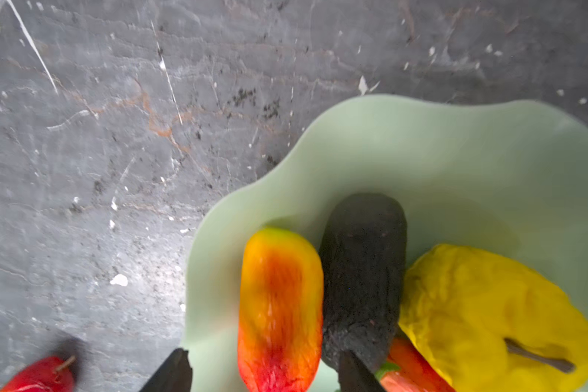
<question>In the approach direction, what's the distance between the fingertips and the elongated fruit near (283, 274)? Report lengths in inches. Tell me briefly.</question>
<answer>1.0 in or so.</answer>
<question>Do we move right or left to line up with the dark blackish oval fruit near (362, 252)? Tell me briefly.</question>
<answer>Right for the dark blackish oval fruit near (362, 252).</answer>
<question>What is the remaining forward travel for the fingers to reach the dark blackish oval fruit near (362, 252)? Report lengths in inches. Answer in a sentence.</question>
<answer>That'd be 1.5 in.</answer>
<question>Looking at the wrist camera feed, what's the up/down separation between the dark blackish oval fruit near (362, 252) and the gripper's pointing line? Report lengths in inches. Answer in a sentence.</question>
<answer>Shift 0.7 in up to line up.</answer>
